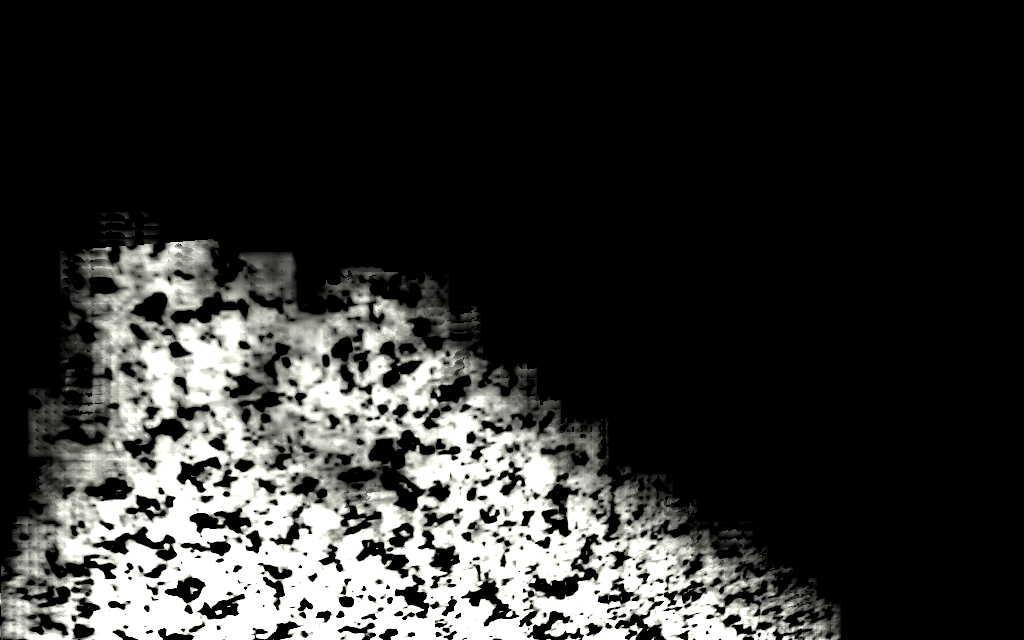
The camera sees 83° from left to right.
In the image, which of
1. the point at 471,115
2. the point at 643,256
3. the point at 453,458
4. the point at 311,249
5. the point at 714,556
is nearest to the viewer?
the point at 311,249

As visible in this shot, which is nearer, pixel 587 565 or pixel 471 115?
pixel 587 565

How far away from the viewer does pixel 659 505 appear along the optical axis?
133.4cm

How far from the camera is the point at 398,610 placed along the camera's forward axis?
131.6 centimetres

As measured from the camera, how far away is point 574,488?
126.9 centimetres

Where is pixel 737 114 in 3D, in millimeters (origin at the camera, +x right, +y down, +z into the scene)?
(596, -543, 1530)

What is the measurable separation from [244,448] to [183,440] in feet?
0.343

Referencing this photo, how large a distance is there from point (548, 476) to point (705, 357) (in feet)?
1.361

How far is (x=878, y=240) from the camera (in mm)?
1161

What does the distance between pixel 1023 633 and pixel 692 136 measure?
1.972 meters

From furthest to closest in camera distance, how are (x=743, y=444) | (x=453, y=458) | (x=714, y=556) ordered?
(x=714, y=556) > (x=743, y=444) > (x=453, y=458)

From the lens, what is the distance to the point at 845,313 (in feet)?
3.991

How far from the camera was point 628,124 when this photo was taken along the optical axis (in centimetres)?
139.0

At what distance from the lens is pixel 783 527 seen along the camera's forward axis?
1.438 meters

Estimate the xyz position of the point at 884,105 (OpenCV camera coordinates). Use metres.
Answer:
(1.043, -0.601, 1.623)

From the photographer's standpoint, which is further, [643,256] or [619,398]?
[619,398]

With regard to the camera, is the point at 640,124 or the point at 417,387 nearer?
the point at 417,387

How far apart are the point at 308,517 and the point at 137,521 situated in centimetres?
31.1

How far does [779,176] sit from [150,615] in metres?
1.524

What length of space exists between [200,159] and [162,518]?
68.7cm

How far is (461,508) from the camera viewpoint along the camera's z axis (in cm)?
123.5

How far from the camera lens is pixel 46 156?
1.212m

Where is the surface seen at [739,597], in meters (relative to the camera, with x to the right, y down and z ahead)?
(0.594, 0.724, 1.512)
